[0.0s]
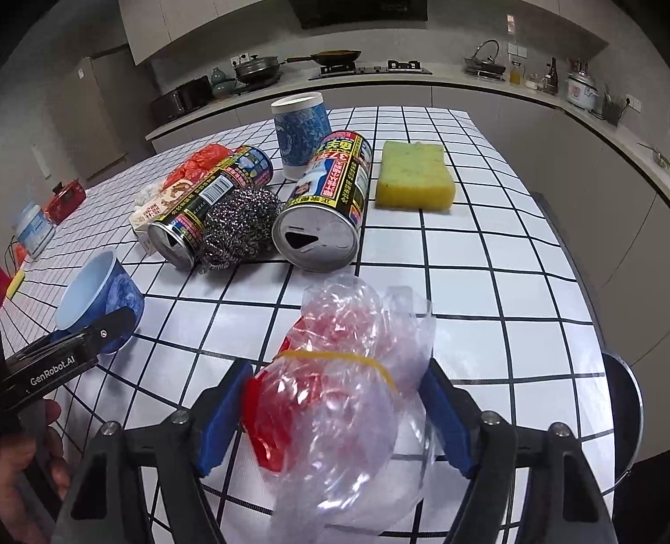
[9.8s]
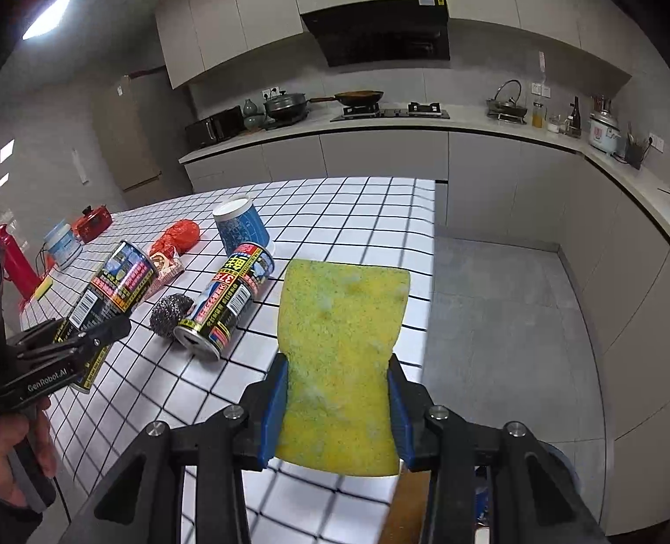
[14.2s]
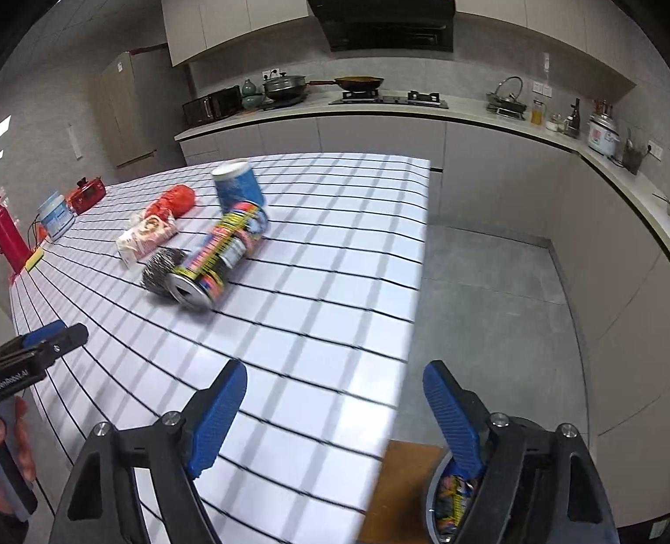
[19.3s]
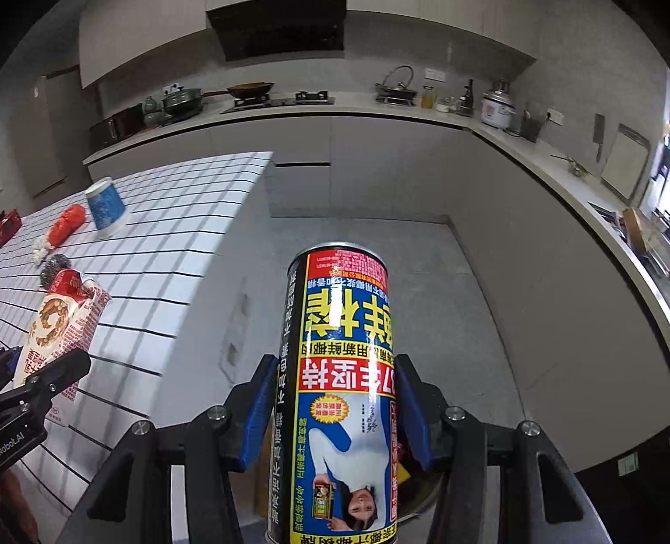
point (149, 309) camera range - 0.22 metres
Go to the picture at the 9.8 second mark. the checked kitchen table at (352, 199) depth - 0.45 metres
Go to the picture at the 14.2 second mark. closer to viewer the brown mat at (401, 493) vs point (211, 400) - Point (211, 400)
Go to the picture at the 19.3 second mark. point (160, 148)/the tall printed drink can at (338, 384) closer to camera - The tall printed drink can at (338, 384)
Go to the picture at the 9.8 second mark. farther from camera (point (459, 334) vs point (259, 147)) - Point (259, 147)
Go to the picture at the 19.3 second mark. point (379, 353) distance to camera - 0.10 metres
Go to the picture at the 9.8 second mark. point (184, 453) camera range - 0.05 metres
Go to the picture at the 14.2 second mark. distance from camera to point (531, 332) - 1.08 metres
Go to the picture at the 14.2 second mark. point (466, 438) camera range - 0.06 metres
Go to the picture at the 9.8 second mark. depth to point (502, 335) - 1.10 metres
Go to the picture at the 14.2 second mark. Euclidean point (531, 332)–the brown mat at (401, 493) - 1.11 metres
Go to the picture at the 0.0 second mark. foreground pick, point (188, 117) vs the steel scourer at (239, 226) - The steel scourer at (239, 226)
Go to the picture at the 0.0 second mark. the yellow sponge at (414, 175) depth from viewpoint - 0.21 metres
